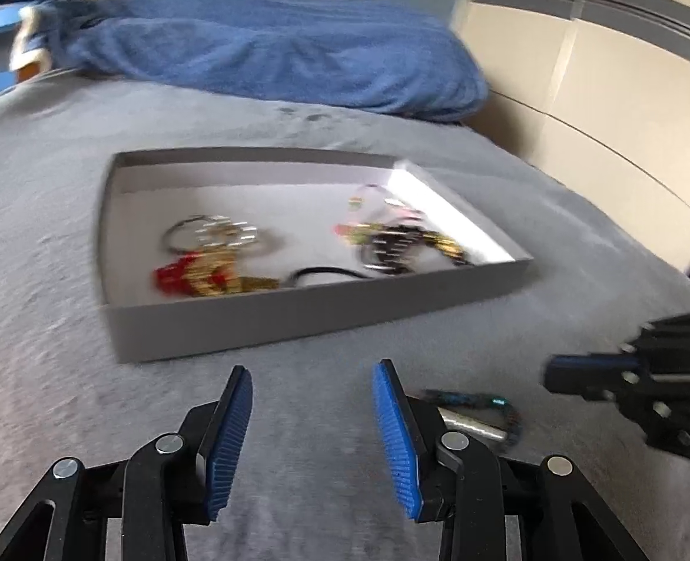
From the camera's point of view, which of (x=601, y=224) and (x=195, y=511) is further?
(x=601, y=224)

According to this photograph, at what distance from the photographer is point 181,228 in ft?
0.762

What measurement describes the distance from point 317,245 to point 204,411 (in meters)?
0.182

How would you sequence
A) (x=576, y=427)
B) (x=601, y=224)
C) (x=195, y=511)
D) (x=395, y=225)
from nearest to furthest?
1. (x=195, y=511)
2. (x=576, y=427)
3. (x=395, y=225)
4. (x=601, y=224)

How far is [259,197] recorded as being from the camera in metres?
0.298

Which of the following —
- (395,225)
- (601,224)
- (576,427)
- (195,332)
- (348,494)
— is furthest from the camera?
(601,224)

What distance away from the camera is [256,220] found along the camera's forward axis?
0.873 ft

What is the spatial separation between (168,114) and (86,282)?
0.416 m

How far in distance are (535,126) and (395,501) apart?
5.583ft

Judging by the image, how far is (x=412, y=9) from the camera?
3.501 feet

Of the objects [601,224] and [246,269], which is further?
[601,224]

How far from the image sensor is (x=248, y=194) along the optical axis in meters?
0.297

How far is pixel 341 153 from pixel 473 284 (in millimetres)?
190

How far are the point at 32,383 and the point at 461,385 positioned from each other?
0.214 m

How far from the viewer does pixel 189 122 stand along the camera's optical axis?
452 millimetres

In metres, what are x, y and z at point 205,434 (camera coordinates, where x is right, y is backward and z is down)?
(-0.033, -0.077, 0.037)

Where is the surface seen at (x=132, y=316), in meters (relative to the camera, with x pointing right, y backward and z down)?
(-0.082, -0.122, 0.014)

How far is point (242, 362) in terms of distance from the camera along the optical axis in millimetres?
160

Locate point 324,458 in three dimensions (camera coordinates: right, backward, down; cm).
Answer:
(-0.7, -13.3, 7.1)

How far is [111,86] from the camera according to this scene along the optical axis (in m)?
0.604

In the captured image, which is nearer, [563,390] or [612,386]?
[612,386]

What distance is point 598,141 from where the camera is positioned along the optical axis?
43.27 inches

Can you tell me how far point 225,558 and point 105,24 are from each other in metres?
1.084
